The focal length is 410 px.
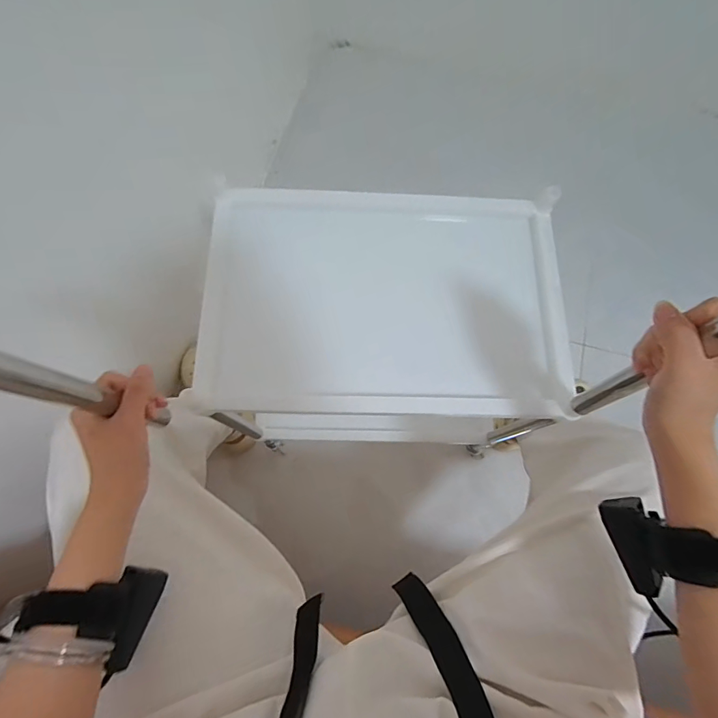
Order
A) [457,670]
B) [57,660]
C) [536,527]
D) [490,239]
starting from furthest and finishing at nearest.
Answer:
[490,239] → [536,527] → [457,670] → [57,660]

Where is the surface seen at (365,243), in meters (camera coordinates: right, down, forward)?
(0.010, -0.167, 0.592)

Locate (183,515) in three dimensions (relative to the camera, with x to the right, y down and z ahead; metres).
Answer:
(-0.185, 0.165, 0.432)

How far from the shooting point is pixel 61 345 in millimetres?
495

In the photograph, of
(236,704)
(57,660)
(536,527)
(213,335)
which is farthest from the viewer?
(213,335)

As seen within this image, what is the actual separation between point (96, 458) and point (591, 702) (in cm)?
46.1

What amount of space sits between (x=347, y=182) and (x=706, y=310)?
0.875 meters

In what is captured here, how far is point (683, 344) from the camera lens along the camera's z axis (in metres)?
0.272

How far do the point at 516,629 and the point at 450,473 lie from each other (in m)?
0.548

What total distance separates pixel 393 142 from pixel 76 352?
776 millimetres

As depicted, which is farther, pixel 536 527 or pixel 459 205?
pixel 459 205

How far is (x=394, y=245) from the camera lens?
586 mm

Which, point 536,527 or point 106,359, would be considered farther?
point 106,359

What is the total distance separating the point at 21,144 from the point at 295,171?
638 mm

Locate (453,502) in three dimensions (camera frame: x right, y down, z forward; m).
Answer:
(0.203, 0.308, 0.885)

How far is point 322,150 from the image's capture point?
1006mm

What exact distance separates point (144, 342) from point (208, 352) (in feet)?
0.566

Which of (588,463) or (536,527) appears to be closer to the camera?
(536,527)

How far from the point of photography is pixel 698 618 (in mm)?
275

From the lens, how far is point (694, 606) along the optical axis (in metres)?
0.277

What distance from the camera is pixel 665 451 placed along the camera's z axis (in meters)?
0.304

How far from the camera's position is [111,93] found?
0.591 meters

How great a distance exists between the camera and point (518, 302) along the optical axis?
0.539 m
